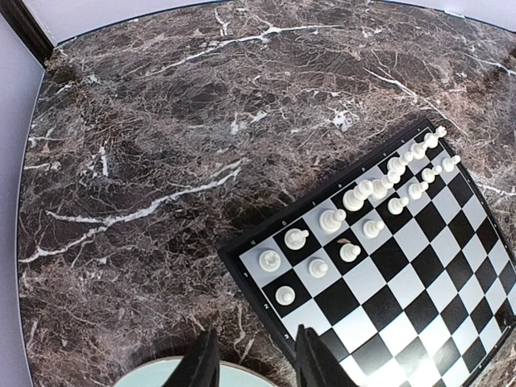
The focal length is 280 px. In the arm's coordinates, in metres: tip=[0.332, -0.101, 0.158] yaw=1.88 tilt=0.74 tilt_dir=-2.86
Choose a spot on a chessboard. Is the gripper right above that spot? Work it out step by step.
Chessboard: at (407, 310)
Spot straight below the gripper: (252, 310)
Error right in the image ≈ 0.143 m
Error up in the image ≈ -0.013 m
Image right, in the arm's axes = (cos(yaw), sin(yaw)) = (cos(1.88), sin(1.88)) = (-0.304, 0.953)
Image up, in the arm's axes = (-sin(yaw), cos(yaw)) = (-0.953, -0.304)
Move = error right × image right + error up × image up = 0.143 × (-0.304, 0.953) + (-0.013) × (-0.953, -0.304) = (-0.031, 0.140) m
New position = tip + move = (0.332, -0.101) + (-0.031, 0.140) = (0.301, 0.039) m
Distance to move = √((-0.031)² + 0.140²) = 0.143 m
Lined up (within 0.02 m)? 0.143 ≥ 0.02, so no
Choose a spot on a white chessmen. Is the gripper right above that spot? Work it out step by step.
White chessmen: at (296, 237)
Spot straight below the gripper: (252, 310)
Error right in the image ≈ 0.034 m
Error up in the image ≈ 0.056 m
Image right, in the arm's axes = (cos(yaw), sin(yaw)) = (cos(1.88), sin(1.88)) = (-0.304, 0.953)
Image up, in the arm's axes = (-sin(yaw), cos(yaw)) = (-0.953, -0.304)
Move = error right × image right + error up × image up = 0.034 × (-0.304, 0.953) + 0.056 × (-0.953, -0.304) = (-0.064, 0.015) m
New position = tip + move = (0.332, -0.101) + (-0.064, 0.015) = (0.268, -0.086) m
Distance to move = √((-0.064)² + 0.015²) = 0.066 m
Lined up (within 0.02 m)? 0.066 ≥ 0.02, so no
